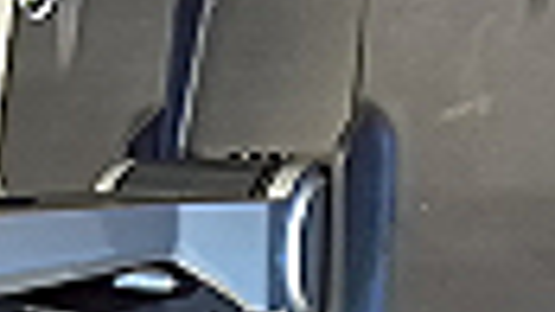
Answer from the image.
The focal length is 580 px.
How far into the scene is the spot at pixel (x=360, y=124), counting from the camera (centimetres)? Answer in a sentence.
The camera is separated from the spot at pixel (x=360, y=124) by 43.2 centimetres.
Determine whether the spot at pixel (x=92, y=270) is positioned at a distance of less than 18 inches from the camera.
Yes
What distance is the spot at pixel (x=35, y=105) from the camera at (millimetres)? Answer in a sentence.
From where the picture was taken, the spot at pixel (x=35, y=105) is about 635 millimetres away.
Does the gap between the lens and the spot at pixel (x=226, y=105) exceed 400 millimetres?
Yes
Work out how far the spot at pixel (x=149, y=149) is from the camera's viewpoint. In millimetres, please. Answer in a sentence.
From where the picture was taken, the spot at pixel (x=149, y=149) is about 547 millimetres away.
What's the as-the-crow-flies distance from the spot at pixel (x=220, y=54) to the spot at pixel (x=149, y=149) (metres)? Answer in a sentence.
Measured in 3D, the distance from the spot at pixel (x=220, y=54) to the spot at pixel (x=149, y=149) is 0.114 metres.
